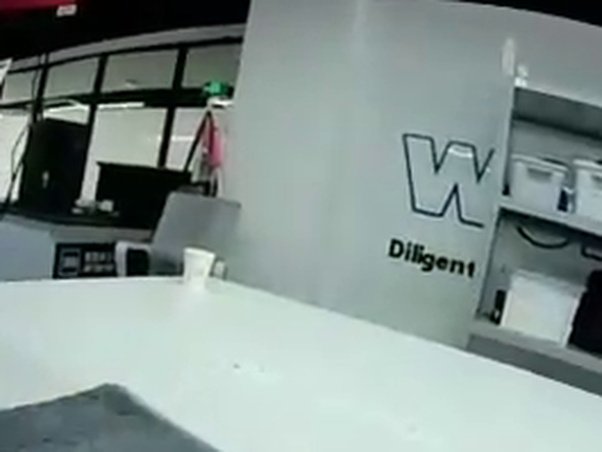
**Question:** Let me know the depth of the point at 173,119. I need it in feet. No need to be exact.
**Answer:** ~13 feet.

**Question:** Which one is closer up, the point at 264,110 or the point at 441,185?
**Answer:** The point at 441,185.

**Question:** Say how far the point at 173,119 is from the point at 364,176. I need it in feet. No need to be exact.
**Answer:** ~6 feet.

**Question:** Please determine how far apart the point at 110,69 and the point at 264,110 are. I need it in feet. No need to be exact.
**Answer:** ~7 feet.

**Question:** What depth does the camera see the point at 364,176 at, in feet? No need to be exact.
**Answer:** ~9 feet.

